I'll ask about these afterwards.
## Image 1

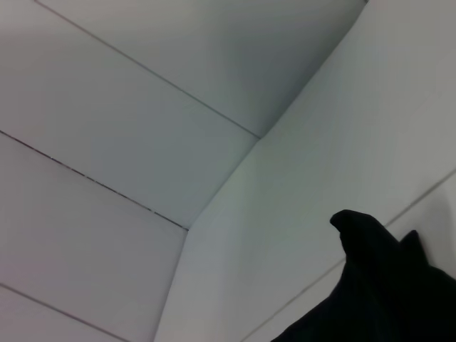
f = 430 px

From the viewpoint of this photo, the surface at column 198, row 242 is 112.1 centimetres away.
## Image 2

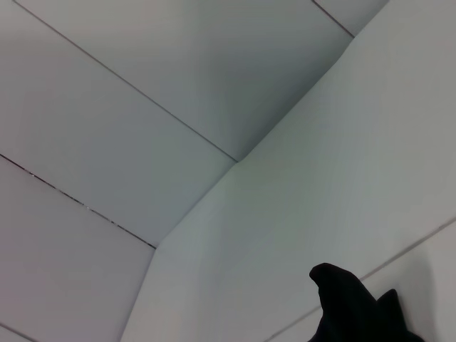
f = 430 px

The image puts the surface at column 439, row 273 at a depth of 35.6 centimetres.
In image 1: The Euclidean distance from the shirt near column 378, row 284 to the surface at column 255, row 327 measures 25.0 centimetres.
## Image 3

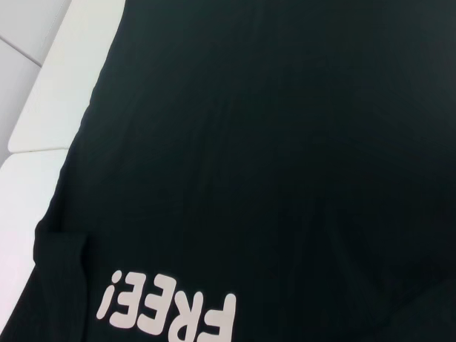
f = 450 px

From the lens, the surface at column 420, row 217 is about 32.4 centimetres away.
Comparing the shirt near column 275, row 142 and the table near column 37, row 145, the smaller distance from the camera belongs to the shirt.
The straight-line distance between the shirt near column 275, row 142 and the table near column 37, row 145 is 44.1 centimetres.
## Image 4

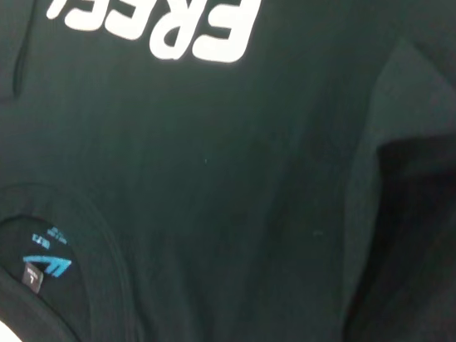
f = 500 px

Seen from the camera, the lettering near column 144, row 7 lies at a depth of 31.6 centimetres.
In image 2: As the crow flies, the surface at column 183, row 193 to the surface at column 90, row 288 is 32.6 centimetres.
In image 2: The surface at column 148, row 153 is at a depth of 108.6 centimetres.
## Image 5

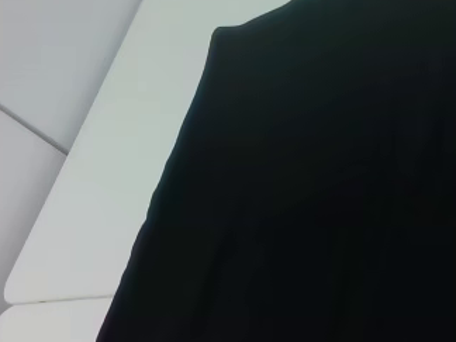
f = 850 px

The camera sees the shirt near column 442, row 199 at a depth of 50.4 centimetres.
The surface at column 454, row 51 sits 56.8 centimetres from the camera.
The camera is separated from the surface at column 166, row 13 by 95.2 centimetres.
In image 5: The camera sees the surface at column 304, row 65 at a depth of 69.2 centimetres.
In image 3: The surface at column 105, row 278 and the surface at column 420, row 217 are 32.6 centimetres apart.
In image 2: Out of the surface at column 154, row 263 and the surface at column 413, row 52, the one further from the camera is the surface at column 154, row 263.
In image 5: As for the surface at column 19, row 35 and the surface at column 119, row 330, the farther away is the surface at column 19, row 35.
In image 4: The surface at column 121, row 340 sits 26.3 centimetres from the camera.
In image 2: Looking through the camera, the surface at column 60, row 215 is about 112.5 centimetres away.
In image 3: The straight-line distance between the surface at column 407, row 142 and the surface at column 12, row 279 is 50.7 centimetres.
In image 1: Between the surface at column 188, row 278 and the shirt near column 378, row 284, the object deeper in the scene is the surface at column 188, row 278.
